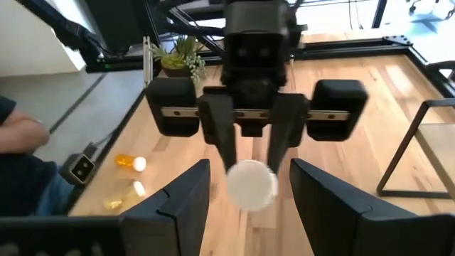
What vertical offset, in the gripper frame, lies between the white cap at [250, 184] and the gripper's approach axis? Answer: down 0.016 m
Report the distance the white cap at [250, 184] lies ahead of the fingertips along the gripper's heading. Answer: around 0.009 m
